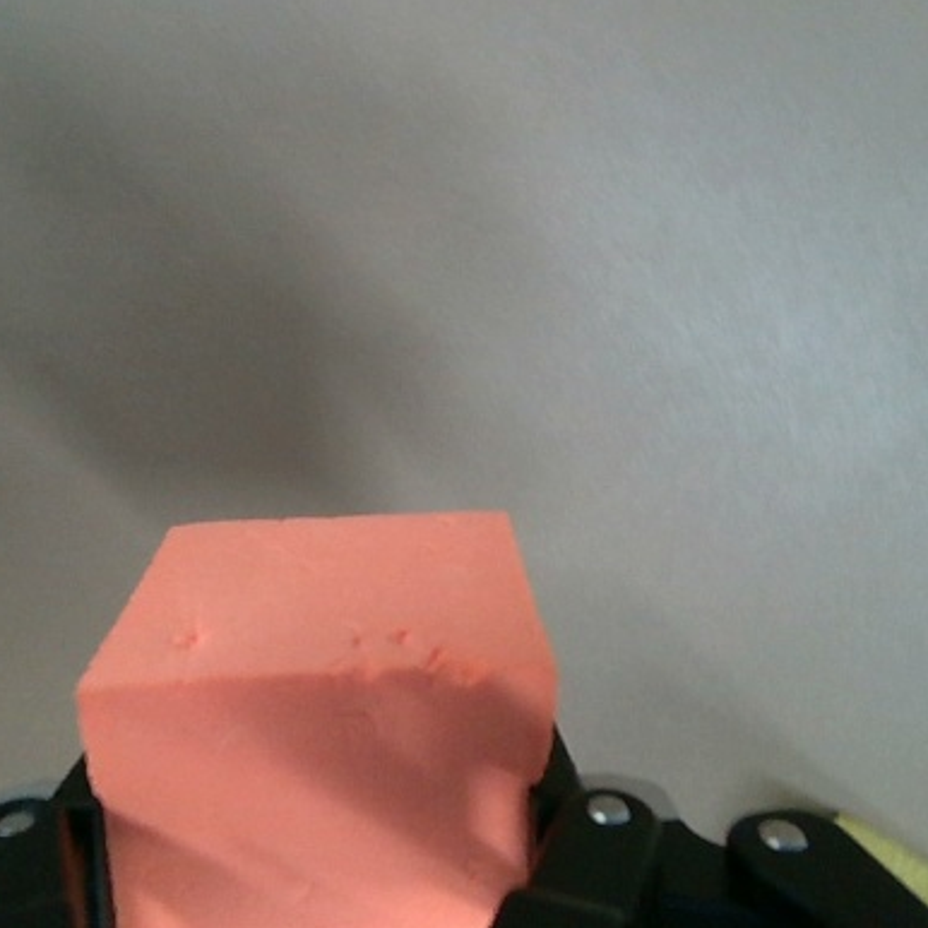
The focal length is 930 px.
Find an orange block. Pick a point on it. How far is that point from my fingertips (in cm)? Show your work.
Where the fingertips would meet: at (336, 717), depth ~ 16.4 cm
Orange block: at (320, 698), depth ~ 11.9 cm
Forward = object depth - fingertip depth = 11.9 - 16.4 = -4.5 cm
Right of the fingertips ~ 0.1 cm
Down from the fingertips ~ -1.9 cm
Total distance = sqrt(forward**2 + right**2 + down**2) = sqrt((-4.5)**2 + 0.1**2 + (-1.9)**2) = 4.9 cm
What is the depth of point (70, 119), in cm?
26.3
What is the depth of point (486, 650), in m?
0.12
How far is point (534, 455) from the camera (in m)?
0.27
